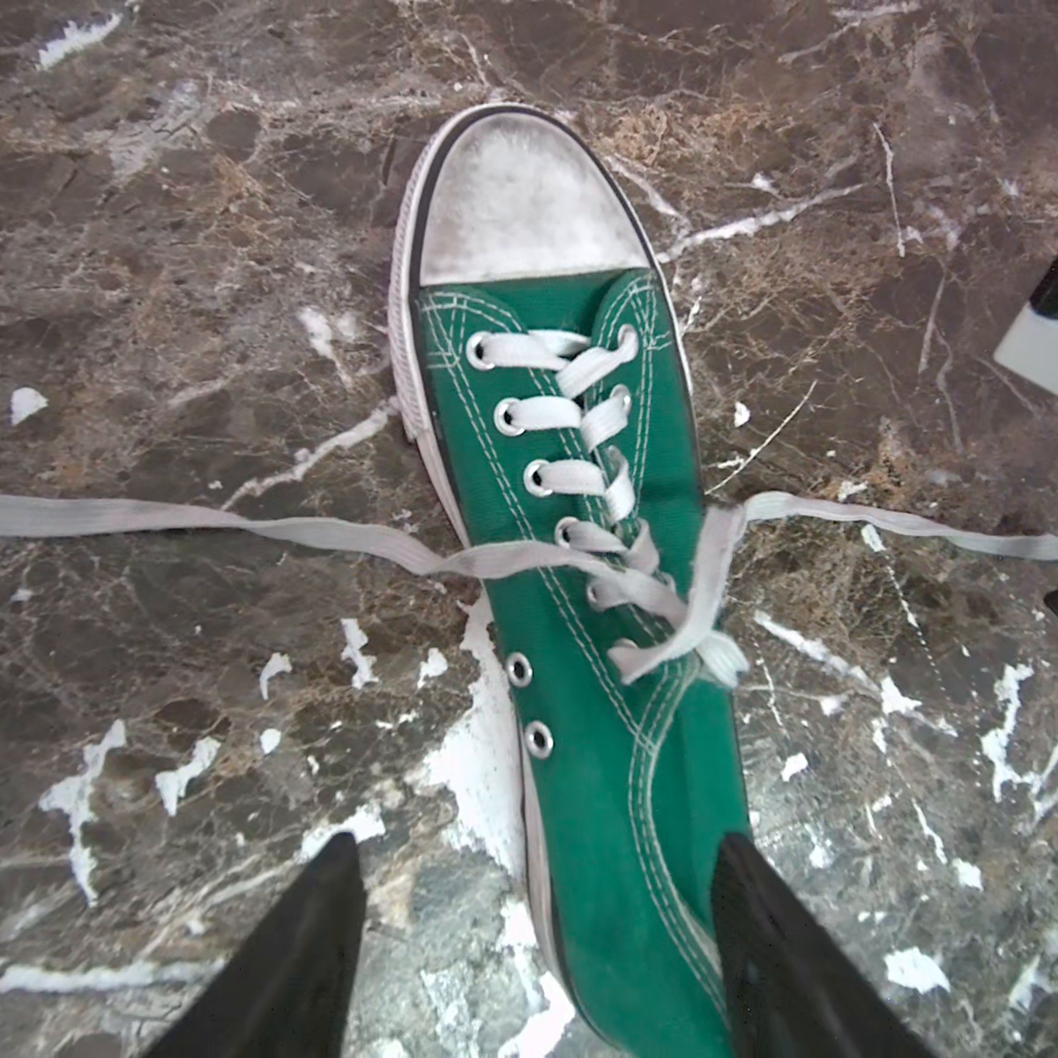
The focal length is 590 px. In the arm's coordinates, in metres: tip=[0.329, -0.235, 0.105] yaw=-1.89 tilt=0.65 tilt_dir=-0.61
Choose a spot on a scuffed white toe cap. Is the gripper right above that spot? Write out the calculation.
Scuffed white toe cap: at (530, 214)
Going straight down, the gripper lands at: (460, 749)
Error right in the picture ≈ 0.012 m
Error up in the picture ≈ 0.143 m
Picture right, in the arm's axes = (cos(yaw), sin(yaw)) = (cos(-1.89), sin(-1.89)) = (-0.314, -0.949)
Picture up, in the arm's axes = (-sin(yaw), cos(yaw)) = (0.949, -0.314)
Move = error right * picture right + error up * picture up = 0.012 * (-0.314, -0.949) + 0.143 * (0.949, -0.314) = (0.132, -0.056) m
New position = tip + move = (0.329, -0.235) + (0.132, -0.056) = (0.461, -0.291) m
Length of the move = sqrt(0.132^2 + (-0.056)^2) = 0.143 m
Lined up (within 0.02 m)? 0.143 >= 0.02, so no
